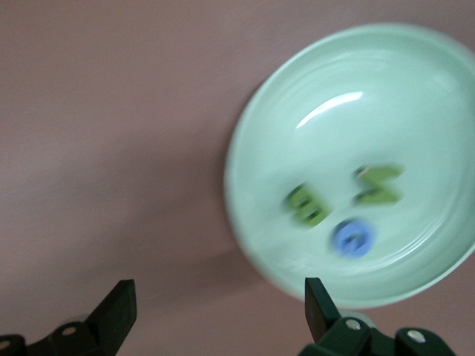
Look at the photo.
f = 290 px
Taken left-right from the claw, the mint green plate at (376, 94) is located 11 centimeters right.
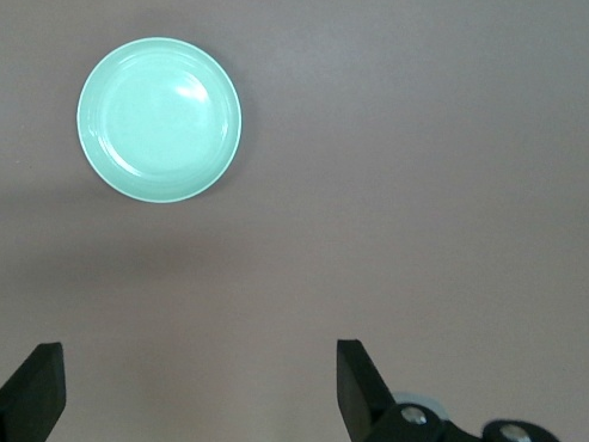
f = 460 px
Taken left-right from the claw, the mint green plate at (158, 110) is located 8 centimeters left.
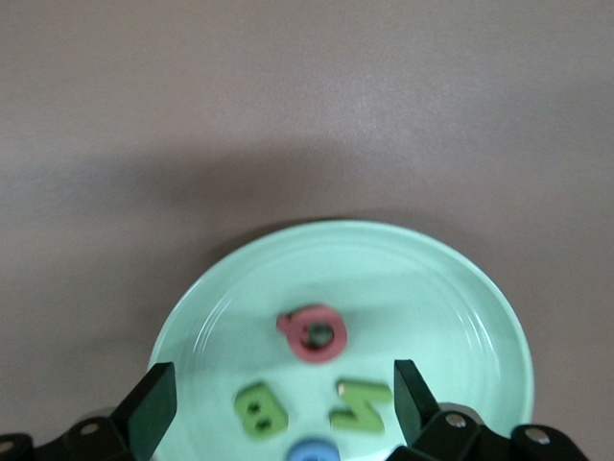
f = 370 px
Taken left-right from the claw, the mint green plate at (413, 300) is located 7 centimeters right.
